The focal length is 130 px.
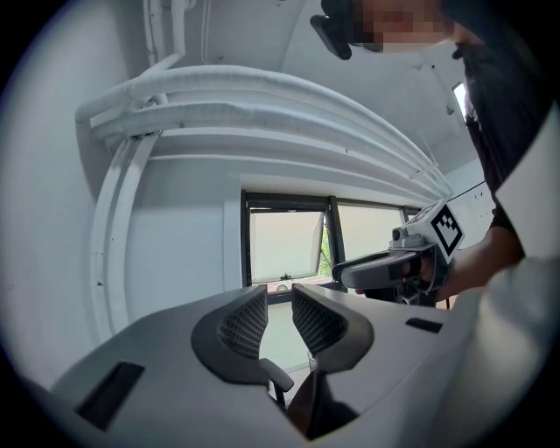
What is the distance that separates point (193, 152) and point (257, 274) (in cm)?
122.1

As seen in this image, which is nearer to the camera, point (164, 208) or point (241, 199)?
point (164, 208)

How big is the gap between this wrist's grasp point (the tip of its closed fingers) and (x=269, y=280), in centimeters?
134.2

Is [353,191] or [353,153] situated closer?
[353,153]

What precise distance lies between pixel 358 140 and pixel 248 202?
1.004 m

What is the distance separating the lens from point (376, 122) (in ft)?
2.066

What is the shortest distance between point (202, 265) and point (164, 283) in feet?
0.884

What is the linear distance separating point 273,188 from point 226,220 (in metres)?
0.518

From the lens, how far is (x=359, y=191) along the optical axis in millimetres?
1212

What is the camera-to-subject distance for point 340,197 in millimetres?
1368

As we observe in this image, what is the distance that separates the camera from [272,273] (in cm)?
134.1

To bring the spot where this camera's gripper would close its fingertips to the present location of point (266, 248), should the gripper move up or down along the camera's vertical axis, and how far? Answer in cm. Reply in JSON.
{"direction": "down", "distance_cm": 20.7}

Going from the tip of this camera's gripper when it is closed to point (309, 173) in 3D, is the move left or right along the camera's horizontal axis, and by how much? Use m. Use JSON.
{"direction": "right", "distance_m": 0.224}

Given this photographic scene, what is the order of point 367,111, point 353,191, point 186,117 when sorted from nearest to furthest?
1. point 186,117
2. point 367,111
3. point 353,191

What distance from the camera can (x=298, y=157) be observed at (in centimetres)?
101.6

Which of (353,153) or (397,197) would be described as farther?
(397,197)

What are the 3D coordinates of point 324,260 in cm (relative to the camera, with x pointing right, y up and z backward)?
(49.7, -42.1, -142.4)

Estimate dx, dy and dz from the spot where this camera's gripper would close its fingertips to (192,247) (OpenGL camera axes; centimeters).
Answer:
(-52.0, -8.7, -57.1)

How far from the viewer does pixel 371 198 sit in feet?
4.684

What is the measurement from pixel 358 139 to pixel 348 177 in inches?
15.04

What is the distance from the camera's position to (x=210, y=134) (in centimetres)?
73.6

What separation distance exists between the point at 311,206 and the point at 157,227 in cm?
124.8

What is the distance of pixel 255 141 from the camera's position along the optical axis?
0.858m

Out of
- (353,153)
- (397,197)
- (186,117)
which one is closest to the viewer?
(186,117)

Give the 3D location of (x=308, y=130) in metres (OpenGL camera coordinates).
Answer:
(0.180, 0.589, -0.732)

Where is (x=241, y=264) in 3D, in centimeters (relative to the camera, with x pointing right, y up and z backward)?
(-29.1, -31.7, -96.1)

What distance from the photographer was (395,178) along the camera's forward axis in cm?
138.2
